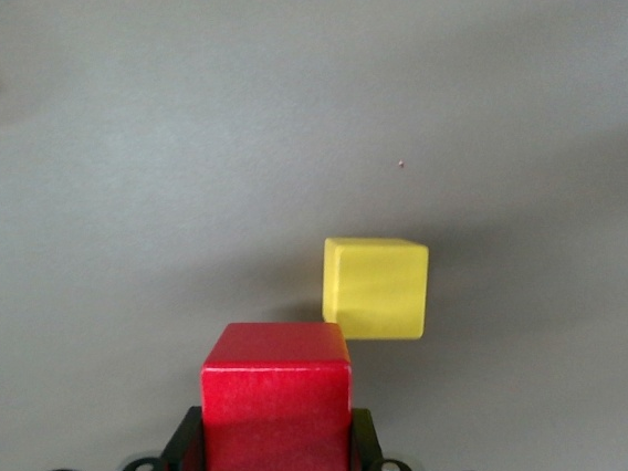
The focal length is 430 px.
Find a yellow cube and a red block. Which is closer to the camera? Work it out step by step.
Yellow cube: at (374, 275), depth ≈ 21.1 cm
Red block: at (275, 379), depth ≈ 13.5 cm
Comparison: 13.5 < 21.1
Answer: red block
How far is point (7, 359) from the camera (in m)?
0.256
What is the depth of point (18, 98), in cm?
23.1
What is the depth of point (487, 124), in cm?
25.3
